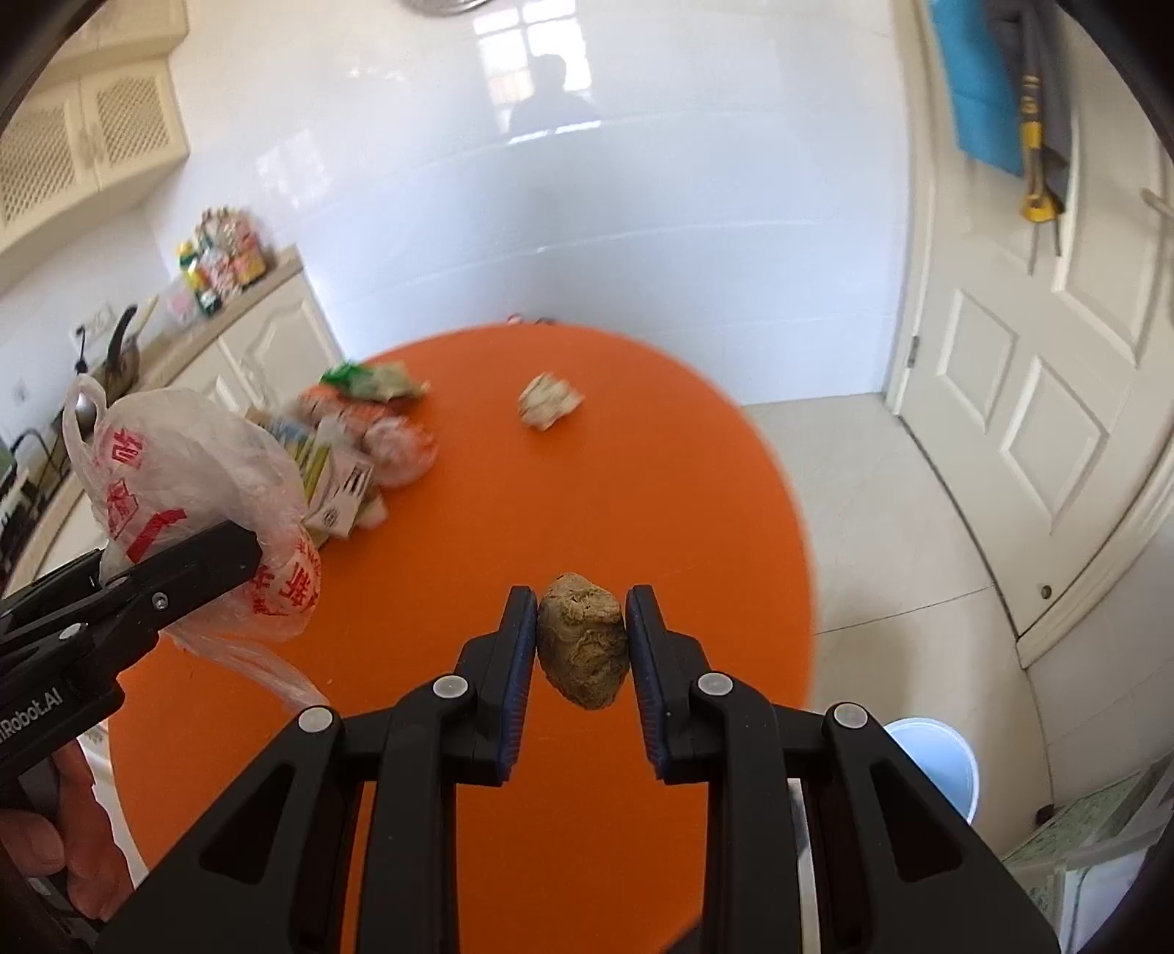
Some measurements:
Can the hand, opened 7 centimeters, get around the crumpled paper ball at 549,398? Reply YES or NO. YES
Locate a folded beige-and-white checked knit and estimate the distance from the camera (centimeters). folded beige-and-white checked knit not found
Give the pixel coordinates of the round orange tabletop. 587,470
